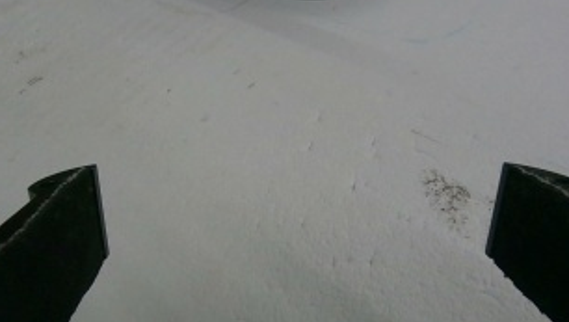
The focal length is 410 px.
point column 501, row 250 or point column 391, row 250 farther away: point column 391, row 250
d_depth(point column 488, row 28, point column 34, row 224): 17.5 cm
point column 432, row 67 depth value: 21.8 cm
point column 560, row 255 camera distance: 8.0 cm
